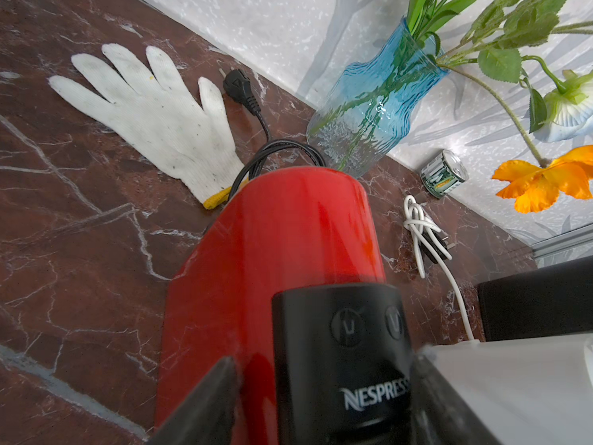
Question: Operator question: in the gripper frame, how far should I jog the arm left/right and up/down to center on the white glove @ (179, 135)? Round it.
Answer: The gripper should go 16 cm to the left and 3 cm up.

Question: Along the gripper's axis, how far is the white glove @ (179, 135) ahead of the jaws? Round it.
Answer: It's 25 cm.

